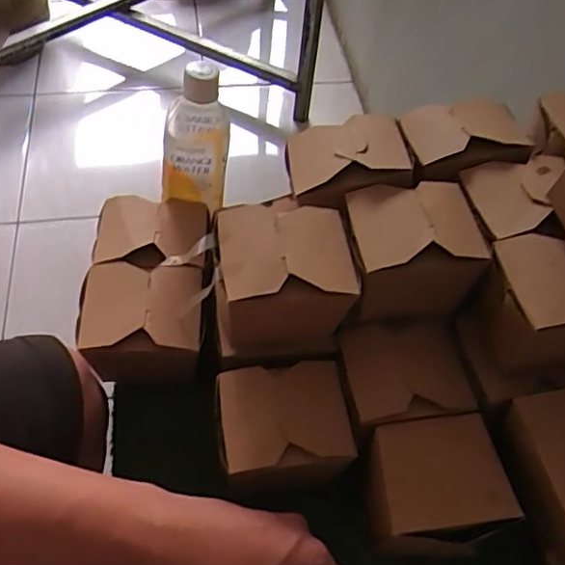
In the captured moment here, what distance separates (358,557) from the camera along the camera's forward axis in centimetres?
47.9

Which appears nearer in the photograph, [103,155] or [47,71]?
[47,71]

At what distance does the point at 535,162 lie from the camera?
504 mm

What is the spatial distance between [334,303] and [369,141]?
145mm

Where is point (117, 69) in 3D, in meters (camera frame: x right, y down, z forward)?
(-0.449, -0.578, 1.638)

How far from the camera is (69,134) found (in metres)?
1.533

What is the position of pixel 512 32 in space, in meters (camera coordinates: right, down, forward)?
(0.500, -0.545, 1.310)

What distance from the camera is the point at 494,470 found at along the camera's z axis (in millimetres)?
451

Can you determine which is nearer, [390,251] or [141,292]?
[390,251]

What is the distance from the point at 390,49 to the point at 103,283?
1.285m

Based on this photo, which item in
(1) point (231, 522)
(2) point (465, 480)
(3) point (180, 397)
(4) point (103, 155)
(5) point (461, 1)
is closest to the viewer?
(1) point (231, 522)

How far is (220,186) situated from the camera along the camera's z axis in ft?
1.858

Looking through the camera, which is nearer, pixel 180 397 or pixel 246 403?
pixel 246 403

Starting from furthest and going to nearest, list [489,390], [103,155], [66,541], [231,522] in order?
[103,155] > [489,390] > [231,522] > [66,541]

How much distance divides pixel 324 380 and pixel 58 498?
0.222 m

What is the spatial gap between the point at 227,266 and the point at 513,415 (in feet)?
0.802

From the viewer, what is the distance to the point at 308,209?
46.9 cm

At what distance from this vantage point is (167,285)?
50.3cm

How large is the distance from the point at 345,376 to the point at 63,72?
1.524 metres

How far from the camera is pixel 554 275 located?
438 mm

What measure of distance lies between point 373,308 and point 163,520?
234mm

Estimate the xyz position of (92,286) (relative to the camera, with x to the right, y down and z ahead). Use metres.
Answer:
(-0.163, 0.004, 0.517)

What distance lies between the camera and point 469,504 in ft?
1.419
